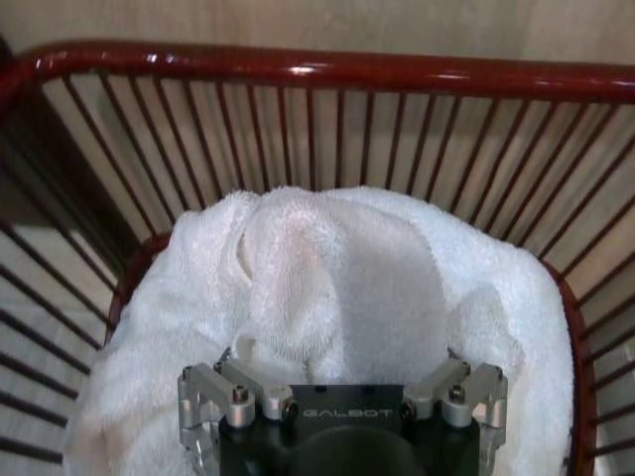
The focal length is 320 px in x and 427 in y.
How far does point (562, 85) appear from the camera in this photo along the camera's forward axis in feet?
0.658

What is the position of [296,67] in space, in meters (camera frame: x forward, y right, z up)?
(0.206, -0.016, 0.085)

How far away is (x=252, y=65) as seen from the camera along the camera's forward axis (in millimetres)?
207

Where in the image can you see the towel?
[337, 269]

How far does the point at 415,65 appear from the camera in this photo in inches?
7.88

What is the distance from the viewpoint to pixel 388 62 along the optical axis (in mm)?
202

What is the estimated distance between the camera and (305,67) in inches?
8.10

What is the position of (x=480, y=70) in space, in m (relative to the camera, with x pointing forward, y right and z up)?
(0.200, 0.100, 0.081)

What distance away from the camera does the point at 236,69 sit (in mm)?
208

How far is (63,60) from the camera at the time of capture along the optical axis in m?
0.208

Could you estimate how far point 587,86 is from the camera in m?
0.199
